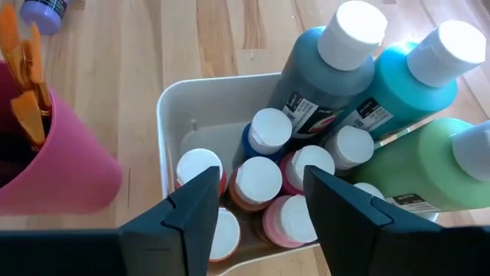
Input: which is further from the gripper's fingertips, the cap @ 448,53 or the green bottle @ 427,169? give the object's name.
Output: The cap
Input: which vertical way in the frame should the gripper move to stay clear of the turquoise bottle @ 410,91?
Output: Down
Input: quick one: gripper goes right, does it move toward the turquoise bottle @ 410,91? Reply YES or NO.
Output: YES
